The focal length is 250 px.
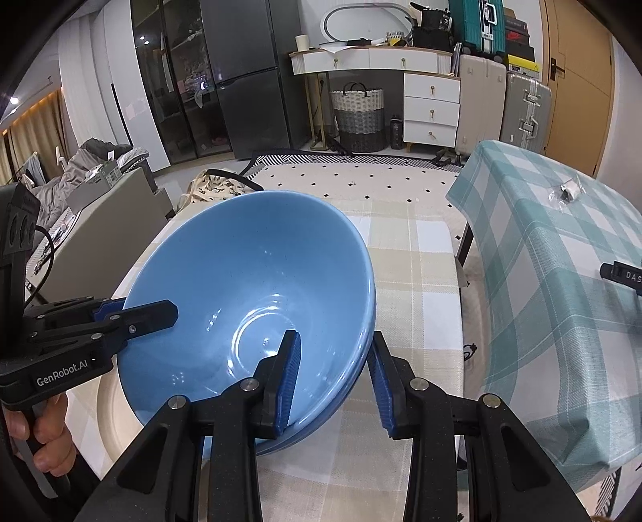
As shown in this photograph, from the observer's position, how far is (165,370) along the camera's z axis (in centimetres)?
13.3

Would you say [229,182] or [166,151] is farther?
[166,151]

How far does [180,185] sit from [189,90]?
0.794 m

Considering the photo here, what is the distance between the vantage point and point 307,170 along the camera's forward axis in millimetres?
1331

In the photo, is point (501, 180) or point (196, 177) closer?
point (501, 180)

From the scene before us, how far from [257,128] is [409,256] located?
5.203 feet

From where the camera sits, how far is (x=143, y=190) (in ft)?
1.636

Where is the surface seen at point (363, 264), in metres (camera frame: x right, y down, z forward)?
(0.015, -0.006, 0.117)

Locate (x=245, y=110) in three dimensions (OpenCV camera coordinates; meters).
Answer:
(-0.583, -1.120, 1.294)

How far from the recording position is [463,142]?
1.207m

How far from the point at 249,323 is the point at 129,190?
1.943 feet

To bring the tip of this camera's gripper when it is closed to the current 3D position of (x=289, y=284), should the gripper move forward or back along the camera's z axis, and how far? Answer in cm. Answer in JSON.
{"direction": "forward", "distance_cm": 5.8}

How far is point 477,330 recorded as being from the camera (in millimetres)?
592

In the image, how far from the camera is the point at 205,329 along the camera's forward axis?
0.175 meters

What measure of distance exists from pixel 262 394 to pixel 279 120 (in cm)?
167.6

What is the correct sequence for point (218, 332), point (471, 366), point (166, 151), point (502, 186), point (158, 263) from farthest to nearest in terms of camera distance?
point (166, 151) > point (471, 366) > point (502, 186) > point (218, 332) > point (158, 263)

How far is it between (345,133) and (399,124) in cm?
36.2

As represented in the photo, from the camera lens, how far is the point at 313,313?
17.2 cm

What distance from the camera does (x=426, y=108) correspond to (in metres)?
1.117

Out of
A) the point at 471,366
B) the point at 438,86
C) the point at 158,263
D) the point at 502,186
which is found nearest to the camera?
the point at 158,263

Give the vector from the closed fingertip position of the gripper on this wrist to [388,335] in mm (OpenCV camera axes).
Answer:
(59, 26, 126)

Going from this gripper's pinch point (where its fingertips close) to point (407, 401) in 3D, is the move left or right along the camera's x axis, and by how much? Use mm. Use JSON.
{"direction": "right", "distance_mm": 24}

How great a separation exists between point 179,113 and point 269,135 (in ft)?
2.966

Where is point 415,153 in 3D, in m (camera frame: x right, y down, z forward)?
(0.543, -0.804, 1.395)

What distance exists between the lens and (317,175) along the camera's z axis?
49.79 inches

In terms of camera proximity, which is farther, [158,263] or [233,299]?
[233,299]

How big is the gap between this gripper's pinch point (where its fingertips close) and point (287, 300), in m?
0.071
